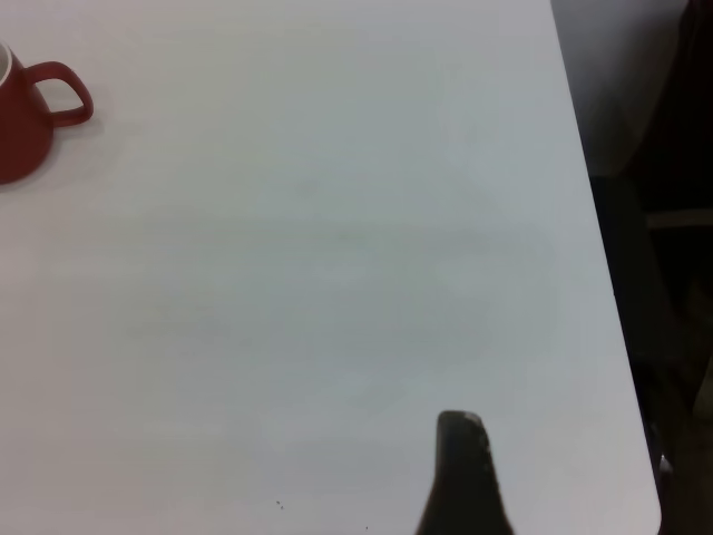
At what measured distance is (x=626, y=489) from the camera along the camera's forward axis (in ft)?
1.459

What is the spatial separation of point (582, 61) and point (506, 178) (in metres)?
0.408

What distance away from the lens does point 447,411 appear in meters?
0.465

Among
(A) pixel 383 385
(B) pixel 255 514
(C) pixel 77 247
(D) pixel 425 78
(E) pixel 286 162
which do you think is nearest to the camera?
(B) pixel 255 514

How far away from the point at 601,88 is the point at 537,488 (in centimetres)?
63.5

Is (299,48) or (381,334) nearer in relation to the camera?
(381,334)

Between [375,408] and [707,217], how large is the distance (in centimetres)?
60.1

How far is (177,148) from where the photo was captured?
0.564 meters

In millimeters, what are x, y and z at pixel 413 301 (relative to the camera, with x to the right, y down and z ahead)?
(47, 21, 504)

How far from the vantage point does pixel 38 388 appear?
1.528ft

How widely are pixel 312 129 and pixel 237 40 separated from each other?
4.87 inches

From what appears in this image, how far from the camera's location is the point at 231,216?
21.07 inches

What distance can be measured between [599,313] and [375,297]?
0.166 metres

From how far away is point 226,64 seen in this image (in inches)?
24.03

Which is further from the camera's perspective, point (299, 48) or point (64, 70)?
point (299, 48)

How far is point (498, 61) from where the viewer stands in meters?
0.622

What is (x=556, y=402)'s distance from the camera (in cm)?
47.1

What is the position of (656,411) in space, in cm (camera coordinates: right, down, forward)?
(33.6, 15.2, 75.1)

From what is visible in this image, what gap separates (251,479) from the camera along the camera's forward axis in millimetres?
441

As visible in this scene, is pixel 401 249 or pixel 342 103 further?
pixel 342 103

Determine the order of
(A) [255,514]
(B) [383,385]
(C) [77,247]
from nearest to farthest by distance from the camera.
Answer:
(A) [255,514], (B) [383,385], (C) [77,247]

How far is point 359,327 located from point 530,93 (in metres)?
0.275

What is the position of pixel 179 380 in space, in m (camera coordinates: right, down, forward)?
(-0.118, 0.074, 0.471)
